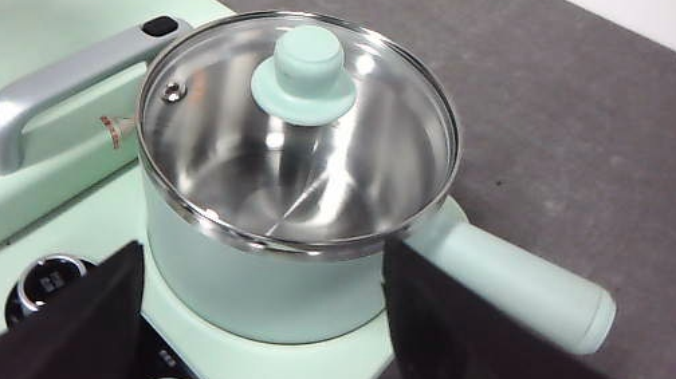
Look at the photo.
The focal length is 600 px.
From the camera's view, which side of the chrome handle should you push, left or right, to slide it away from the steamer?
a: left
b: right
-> b
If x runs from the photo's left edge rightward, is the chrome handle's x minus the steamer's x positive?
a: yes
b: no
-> b
